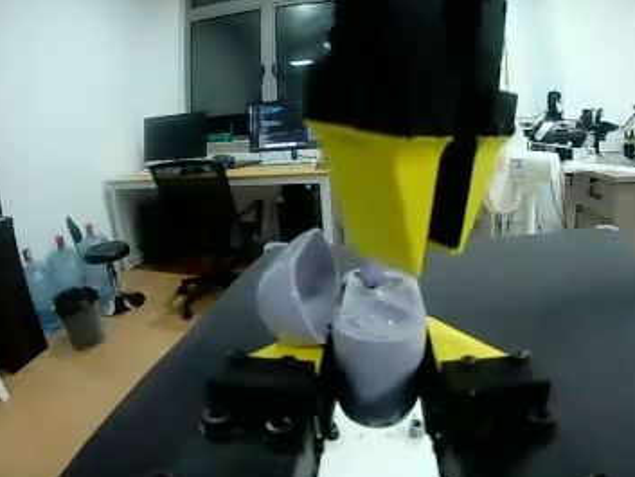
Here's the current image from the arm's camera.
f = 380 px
how about the spot at pixel (134, 211), is it farther than 160 cm from the camera
Answer yes or no.
Yes.
How far from the spot at pixel (241, 175) is the lavender earbud case @ (378, 373) in cm? Reply in plain English. If it isn't there, say 'N/A'.
Roughly 215.1 cm.
